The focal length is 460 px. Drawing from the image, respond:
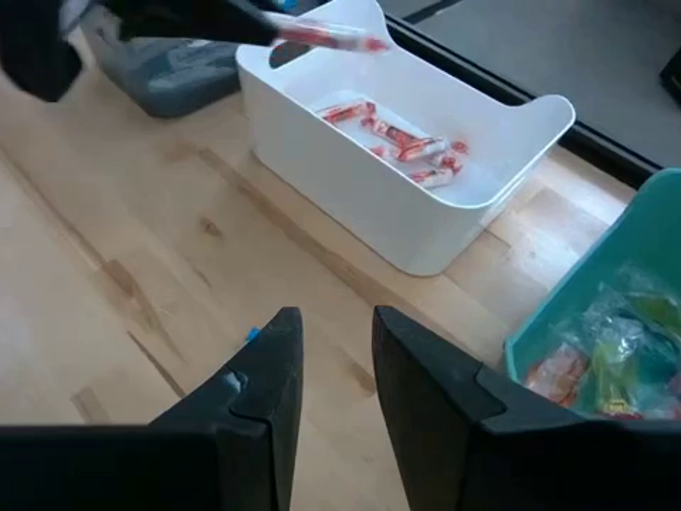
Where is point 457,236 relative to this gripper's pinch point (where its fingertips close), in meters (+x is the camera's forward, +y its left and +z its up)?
(0.161, -0.065, 0.029)

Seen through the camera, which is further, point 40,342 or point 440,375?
point 40,342

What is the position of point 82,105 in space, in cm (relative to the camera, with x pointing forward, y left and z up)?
(36.7, 21.5, 12.5)

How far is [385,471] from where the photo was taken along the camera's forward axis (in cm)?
24.0

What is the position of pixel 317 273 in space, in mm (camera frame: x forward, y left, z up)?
(303, 16, -11)

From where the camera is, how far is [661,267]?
31.2cm

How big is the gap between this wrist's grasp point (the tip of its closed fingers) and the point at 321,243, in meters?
0.21

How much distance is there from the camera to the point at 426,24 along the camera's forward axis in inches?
87.37

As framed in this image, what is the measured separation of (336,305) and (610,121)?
80.28 inches

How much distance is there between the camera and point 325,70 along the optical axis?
1.241ft

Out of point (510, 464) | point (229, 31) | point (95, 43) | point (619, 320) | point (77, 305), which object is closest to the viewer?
point (510, 464)

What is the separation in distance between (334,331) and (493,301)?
10.7 centimetres

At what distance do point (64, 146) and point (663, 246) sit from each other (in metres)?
0.42

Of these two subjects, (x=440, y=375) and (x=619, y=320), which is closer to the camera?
(x=440, y=375)

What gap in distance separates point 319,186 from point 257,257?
63 mm

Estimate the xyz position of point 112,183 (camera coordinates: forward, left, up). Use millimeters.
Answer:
(324, 166, 52)

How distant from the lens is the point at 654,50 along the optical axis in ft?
7.50

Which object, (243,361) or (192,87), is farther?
(192,87)

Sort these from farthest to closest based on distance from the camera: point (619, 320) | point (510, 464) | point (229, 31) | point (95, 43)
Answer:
point (95, 43) > point (619, 320) > point (229, 31) > point (510, 464)

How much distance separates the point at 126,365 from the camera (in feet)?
0.82

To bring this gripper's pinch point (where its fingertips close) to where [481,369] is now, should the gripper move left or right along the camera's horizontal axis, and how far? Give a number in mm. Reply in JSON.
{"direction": "right", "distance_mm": 21}

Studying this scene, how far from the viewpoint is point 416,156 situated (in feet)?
1.14

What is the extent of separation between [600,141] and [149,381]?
38.2 cm

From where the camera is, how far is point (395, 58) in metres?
0.37

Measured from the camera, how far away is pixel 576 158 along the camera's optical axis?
40.1 centimetres

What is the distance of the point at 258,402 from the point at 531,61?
2.40 meters

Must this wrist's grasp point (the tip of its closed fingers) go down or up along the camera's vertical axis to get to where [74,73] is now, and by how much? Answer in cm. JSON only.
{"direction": "up", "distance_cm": 10.6}
